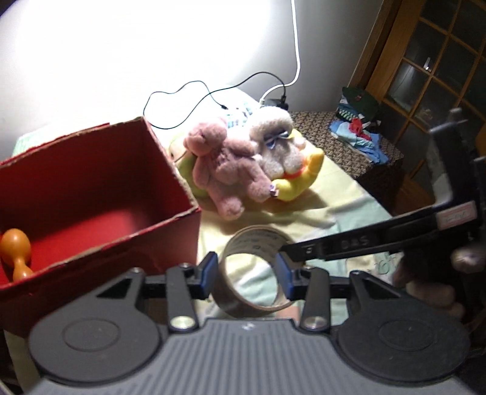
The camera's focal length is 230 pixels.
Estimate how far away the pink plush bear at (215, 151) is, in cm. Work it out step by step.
Real size ≈ 12.5 cm
Edge pixels: (198, 124), (243, 195)
Size in the image = √((243 − 198)² + (195 − 124)²) = 84 px
Depth = focal length × real size ÷ size in the image = 230 × 12.5 ÷ 84 = 34.2 cm
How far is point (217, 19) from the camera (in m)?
0.533
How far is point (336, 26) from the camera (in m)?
0.816
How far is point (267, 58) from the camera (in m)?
0.765
